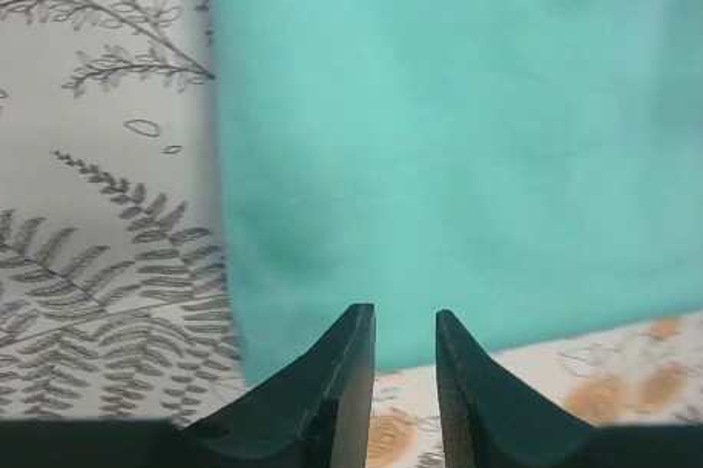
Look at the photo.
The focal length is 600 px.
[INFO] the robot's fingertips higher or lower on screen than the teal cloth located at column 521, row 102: Lower.
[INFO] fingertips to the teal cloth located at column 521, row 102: 8.1 centimeters.
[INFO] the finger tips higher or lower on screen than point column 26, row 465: Higher.
